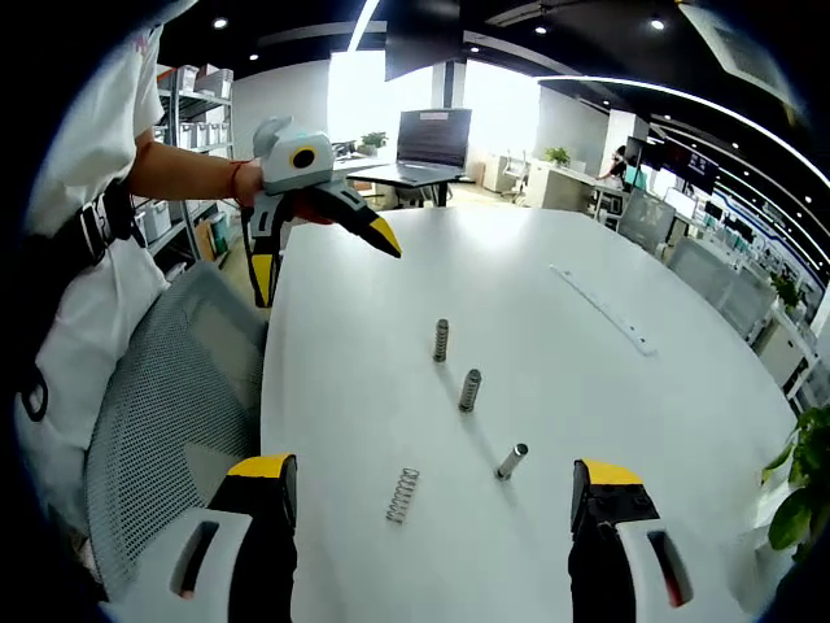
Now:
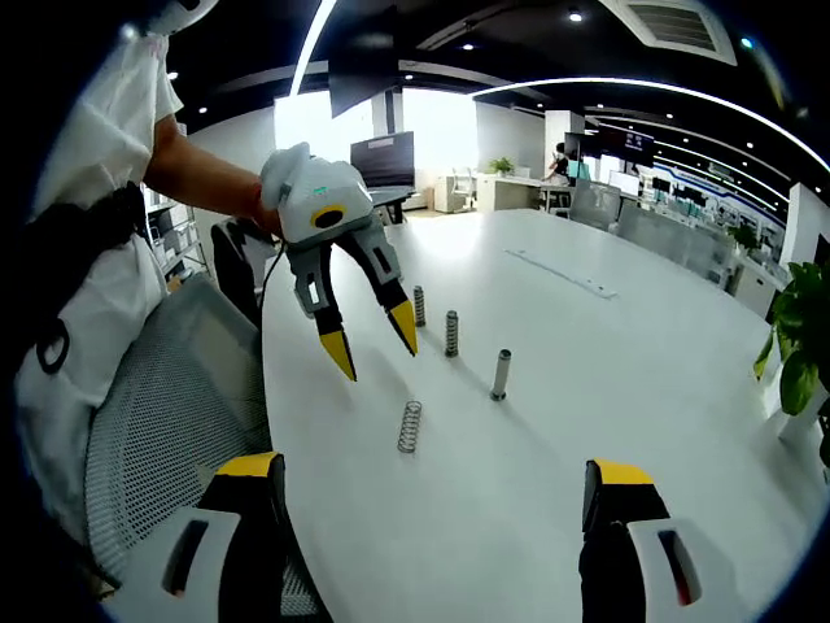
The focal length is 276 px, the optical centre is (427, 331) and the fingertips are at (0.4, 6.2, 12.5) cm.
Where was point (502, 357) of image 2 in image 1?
[517, 453]
